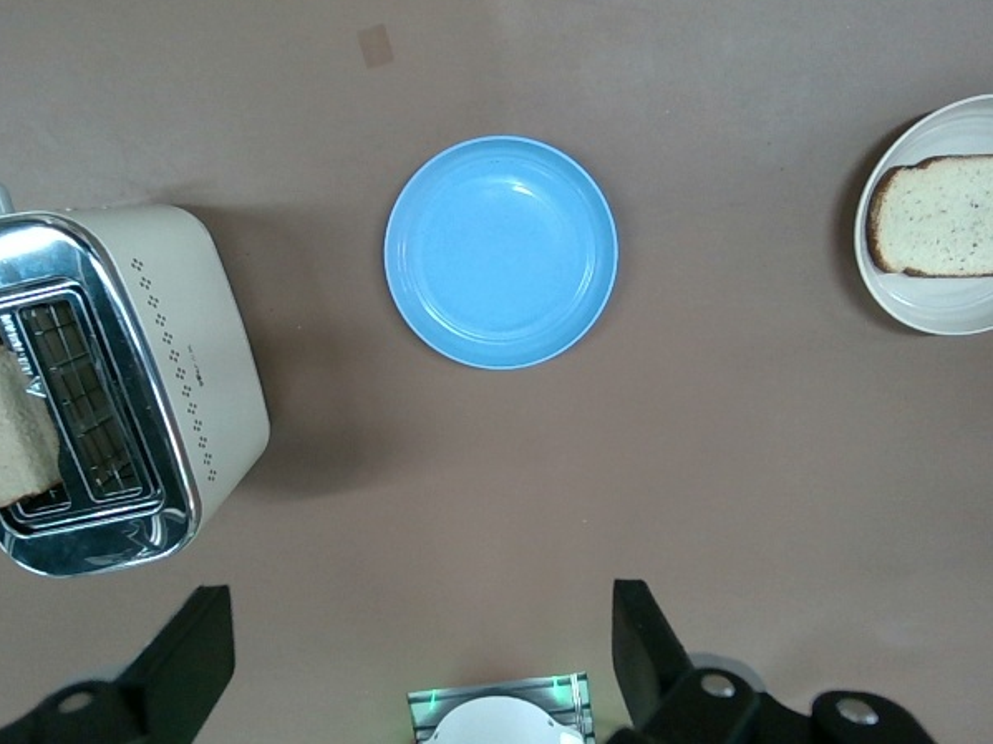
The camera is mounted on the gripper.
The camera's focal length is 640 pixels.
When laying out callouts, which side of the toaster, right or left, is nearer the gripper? right
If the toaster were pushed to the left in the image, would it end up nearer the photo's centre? no
